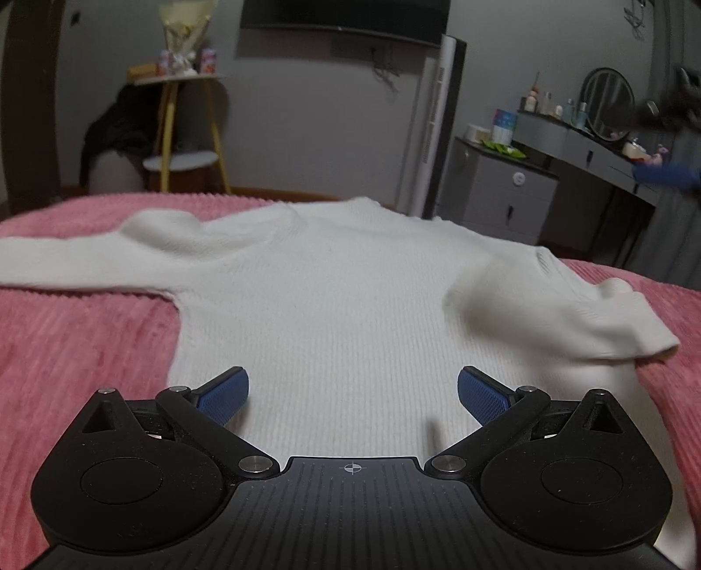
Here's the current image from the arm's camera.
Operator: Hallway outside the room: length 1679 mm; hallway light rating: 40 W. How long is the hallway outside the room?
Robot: The hallway outside the room is 1679 mm long.
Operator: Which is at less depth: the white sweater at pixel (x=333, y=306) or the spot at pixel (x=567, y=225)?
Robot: The white sweater at pixel (x=333, y=306)
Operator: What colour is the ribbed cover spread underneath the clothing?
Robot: Pink
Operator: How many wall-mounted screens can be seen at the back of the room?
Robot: Just one
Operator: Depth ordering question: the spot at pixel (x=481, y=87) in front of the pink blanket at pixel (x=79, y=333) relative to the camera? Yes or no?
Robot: No
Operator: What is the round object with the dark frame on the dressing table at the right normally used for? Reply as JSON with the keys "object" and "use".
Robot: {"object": "mirror", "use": "looking at your reflection"}
